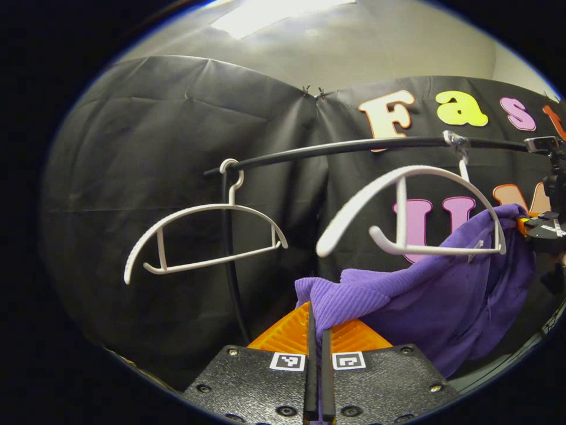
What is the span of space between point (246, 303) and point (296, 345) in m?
0.51

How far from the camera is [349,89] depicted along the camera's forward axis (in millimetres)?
794

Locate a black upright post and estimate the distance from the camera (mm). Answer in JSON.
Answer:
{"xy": [230, 265], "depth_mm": 292}

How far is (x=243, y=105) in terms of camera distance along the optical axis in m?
0.60

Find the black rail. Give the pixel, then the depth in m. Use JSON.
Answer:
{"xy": [355, 146], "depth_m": 0.219}

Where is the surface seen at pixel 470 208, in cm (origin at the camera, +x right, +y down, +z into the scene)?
(58.5, -1.7, 37.7)

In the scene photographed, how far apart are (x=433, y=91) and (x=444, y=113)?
6.49 inches

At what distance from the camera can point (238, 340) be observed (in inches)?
18.86

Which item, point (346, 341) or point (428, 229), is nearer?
point (346, 341)

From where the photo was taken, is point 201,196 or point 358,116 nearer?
point 201,196

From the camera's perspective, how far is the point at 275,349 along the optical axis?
7.1 cm

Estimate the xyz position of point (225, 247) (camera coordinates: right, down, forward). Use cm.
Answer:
(-9.6, 6.4, 29.6)

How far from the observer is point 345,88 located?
819 mm

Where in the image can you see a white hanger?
(401, 214)

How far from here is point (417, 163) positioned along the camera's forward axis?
53.1 cm

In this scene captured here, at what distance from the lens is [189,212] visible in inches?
8.92

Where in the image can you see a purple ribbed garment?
(442, 294)

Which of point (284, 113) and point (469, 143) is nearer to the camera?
point (469, 143)

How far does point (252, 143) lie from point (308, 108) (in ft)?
1.61

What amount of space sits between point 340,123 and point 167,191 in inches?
32.01

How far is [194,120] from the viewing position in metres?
0.47
